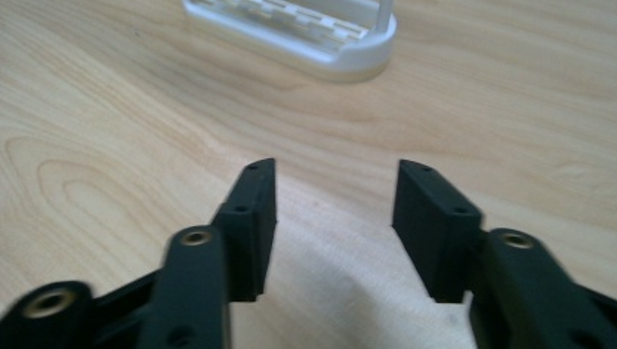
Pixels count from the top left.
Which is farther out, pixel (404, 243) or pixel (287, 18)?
pixel (287, 18)
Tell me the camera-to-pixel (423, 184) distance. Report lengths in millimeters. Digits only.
86
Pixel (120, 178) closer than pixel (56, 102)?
Yes
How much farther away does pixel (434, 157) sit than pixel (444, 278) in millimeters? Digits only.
93
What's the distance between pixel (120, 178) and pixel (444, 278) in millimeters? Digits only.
152
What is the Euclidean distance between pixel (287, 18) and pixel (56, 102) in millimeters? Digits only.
157
